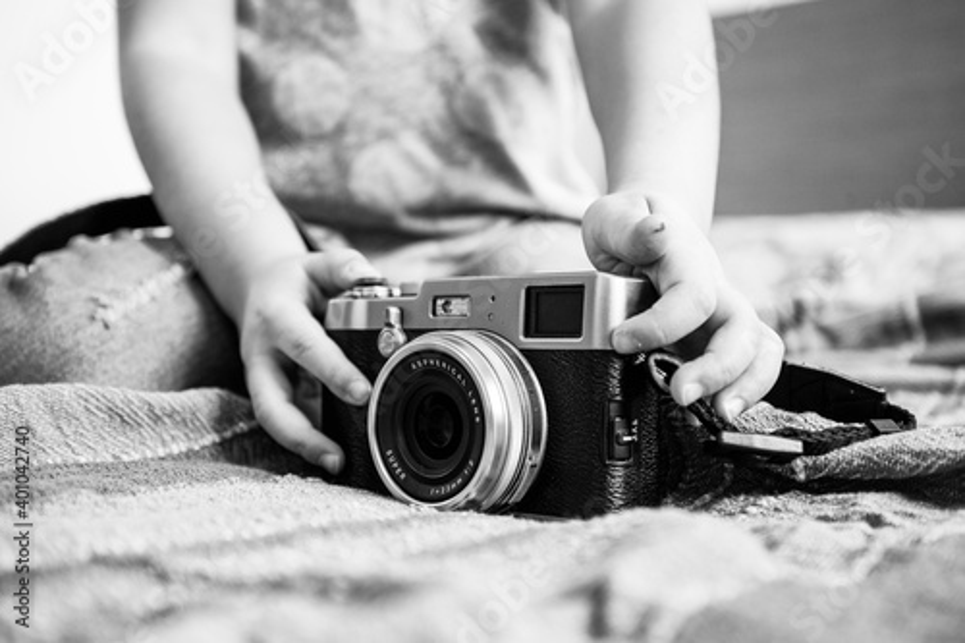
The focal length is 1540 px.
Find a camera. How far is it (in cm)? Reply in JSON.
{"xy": [500, 396], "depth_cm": 52.6}
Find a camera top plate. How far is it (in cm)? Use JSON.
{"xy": [502, 309], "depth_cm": 55.2}
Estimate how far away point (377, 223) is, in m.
0.754
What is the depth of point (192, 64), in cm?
77.3
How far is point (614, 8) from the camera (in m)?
0.712
